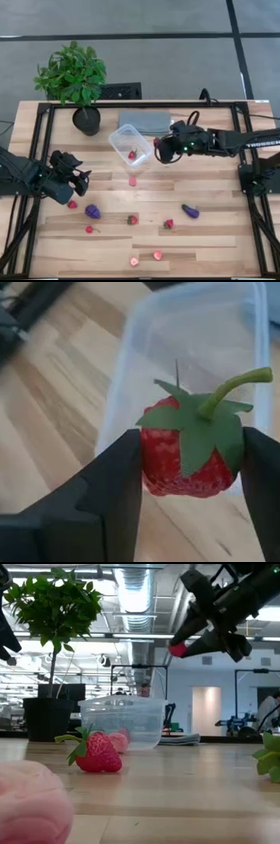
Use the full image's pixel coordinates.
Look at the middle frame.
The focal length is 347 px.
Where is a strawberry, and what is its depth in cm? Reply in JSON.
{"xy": [187, 449], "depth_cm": 9.1}
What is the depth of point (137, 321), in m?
0.31
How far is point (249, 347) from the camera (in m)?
0.34
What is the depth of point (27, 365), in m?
0.51
